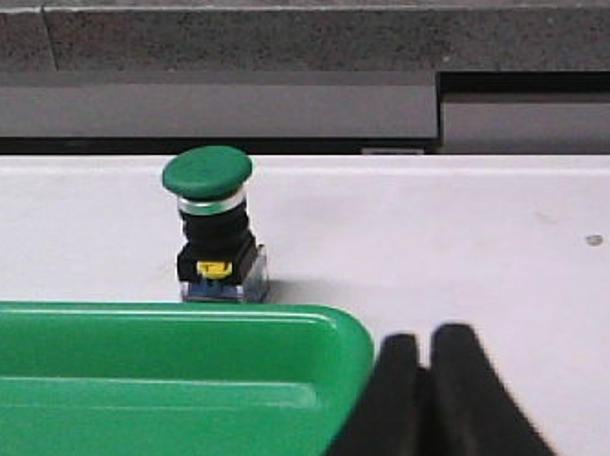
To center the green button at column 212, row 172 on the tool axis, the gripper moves 9 centimeters left and 7 centimeters down.
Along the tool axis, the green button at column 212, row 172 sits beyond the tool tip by 26 centimeters.
